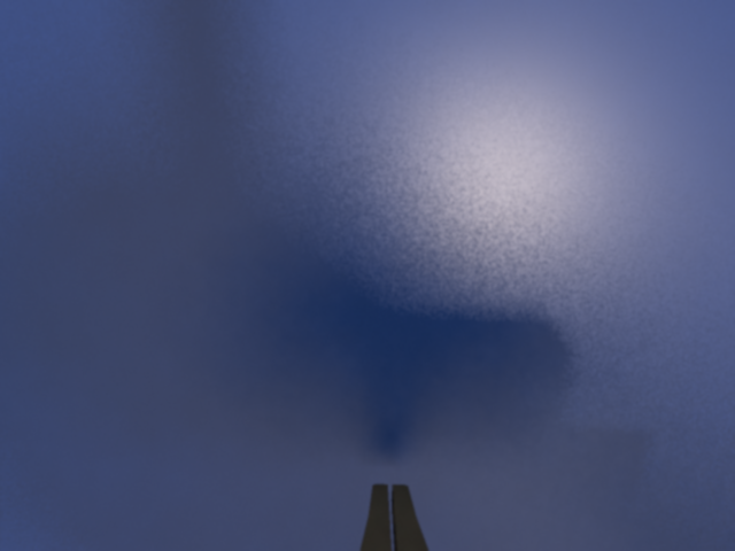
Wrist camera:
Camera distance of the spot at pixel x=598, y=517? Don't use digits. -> sixteen centimetres
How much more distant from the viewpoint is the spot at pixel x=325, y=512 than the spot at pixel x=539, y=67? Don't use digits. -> four centimetres
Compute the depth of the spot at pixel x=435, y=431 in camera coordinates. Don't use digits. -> fifteen centimetres
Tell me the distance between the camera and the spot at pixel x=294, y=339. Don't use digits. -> fourteen centimetres
